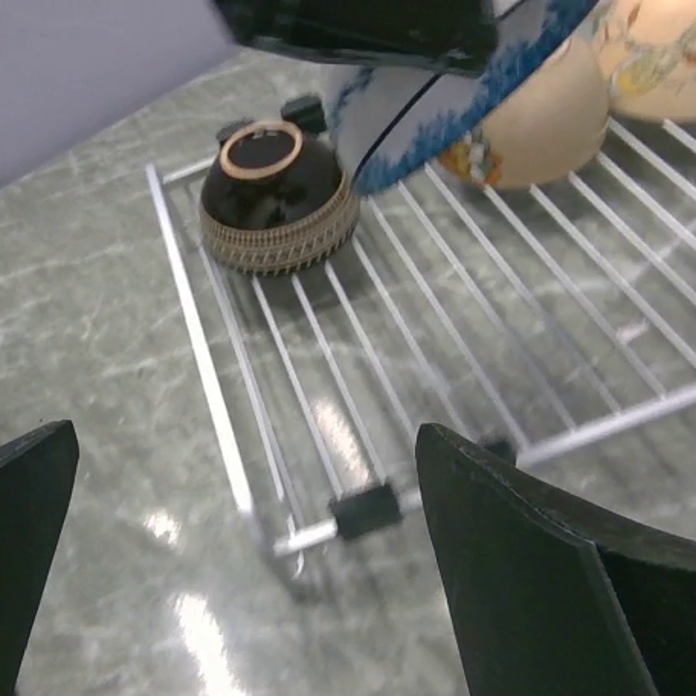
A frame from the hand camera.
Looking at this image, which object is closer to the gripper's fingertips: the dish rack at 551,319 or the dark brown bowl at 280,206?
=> the dark brown bowl
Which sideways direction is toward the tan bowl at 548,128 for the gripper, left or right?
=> right
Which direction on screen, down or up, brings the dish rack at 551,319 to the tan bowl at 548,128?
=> up
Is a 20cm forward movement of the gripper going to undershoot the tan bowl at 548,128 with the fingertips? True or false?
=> true
